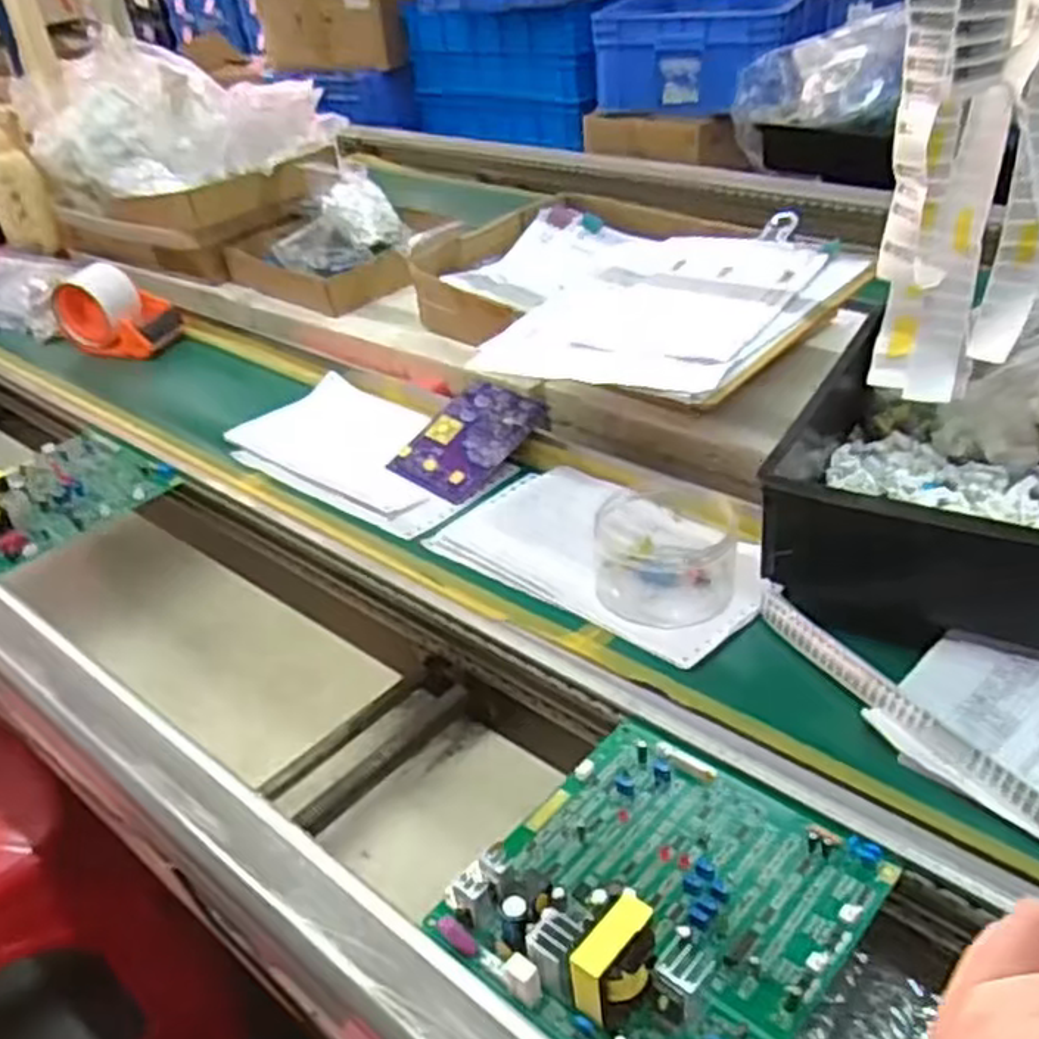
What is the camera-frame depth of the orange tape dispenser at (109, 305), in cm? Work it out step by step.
Edge pixels: (60, 282), (162, 351)
Real size across the line of sight ≈ 14.4 cm
Apparent size = √((162 - 60)² + (351 - 282)²) = 123 px
Focal length ≈ 950 px
Distance = focal length · real size / apparent size = 950 · 14.4 / 123 = 111.2 cm
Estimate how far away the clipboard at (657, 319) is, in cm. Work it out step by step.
Edge pixels: (446, 278), (836, 311)
Real size across the line of sight ≈ 32.7 cm
Apparent size = √((836 - 446)² + (311 - 278)²) = 391 px
Distance = focal length · real size / apparent size = 950 · 32.7 / 391 = 79.5 cm
